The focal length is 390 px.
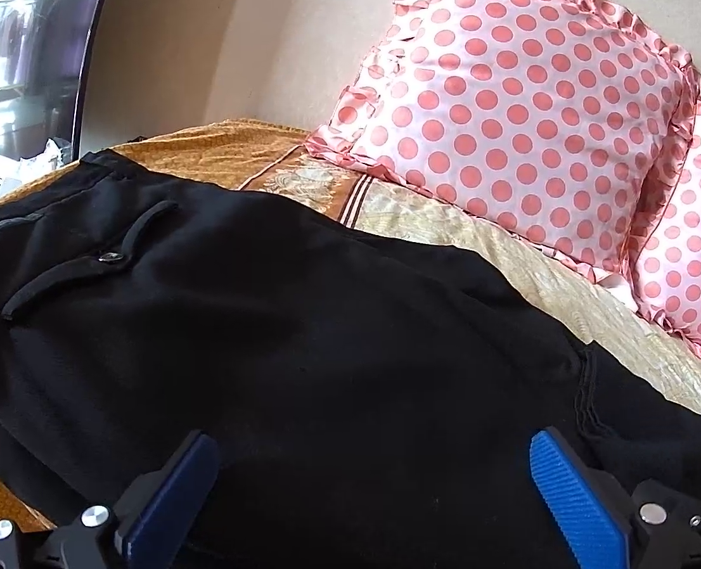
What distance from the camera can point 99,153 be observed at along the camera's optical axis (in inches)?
9.68

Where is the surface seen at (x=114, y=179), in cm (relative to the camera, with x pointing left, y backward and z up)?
(16.5, -23.0, 7.7)

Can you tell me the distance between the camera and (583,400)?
21.9cm

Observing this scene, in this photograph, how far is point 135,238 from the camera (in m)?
0.18

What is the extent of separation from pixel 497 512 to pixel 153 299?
169 millimetres

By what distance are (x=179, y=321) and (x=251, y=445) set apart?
5.9cm

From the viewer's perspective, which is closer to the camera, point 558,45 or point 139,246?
point 139,246

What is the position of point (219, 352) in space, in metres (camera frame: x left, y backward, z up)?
(0.053, -0.150, -0.027)

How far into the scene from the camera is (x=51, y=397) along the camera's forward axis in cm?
9.7

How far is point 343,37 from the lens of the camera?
0.55 metres

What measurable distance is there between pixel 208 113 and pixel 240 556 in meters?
0.73

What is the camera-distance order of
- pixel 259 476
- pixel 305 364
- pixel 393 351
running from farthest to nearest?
pixel 393 351 → pixel 305 364 → pixel 259 476

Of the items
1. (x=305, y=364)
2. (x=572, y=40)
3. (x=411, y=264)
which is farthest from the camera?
(x=572, y=40)

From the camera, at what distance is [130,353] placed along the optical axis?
126 mm

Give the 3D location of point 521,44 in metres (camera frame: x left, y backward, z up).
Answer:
(-0.223, -0.421, 0.336)

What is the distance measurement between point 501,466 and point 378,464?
65 millimetres

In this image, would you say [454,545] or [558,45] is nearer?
[454,545]

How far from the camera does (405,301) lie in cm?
23.3

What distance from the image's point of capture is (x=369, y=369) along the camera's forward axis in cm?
18.1

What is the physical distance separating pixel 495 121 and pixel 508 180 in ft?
0.27

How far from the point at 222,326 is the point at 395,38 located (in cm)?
54.7

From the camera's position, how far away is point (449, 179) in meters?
0.49
